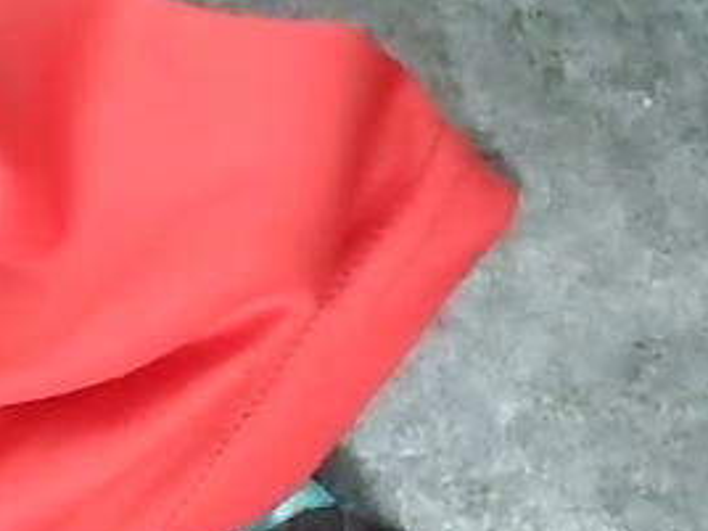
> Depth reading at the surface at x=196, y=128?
Looks like 18.2 cm.
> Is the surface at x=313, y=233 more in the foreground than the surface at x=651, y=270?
yep
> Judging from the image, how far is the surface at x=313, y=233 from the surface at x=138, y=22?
approx 4.4 cm
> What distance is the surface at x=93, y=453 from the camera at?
17.6 cm from the camera.
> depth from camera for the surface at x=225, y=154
The camera is 18.0 cm from the surface at x=225, y=154.
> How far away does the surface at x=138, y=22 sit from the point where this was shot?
Depth: 19.0 cm.
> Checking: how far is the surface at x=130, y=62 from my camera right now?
It's roughly 18.7 cm from the lens.
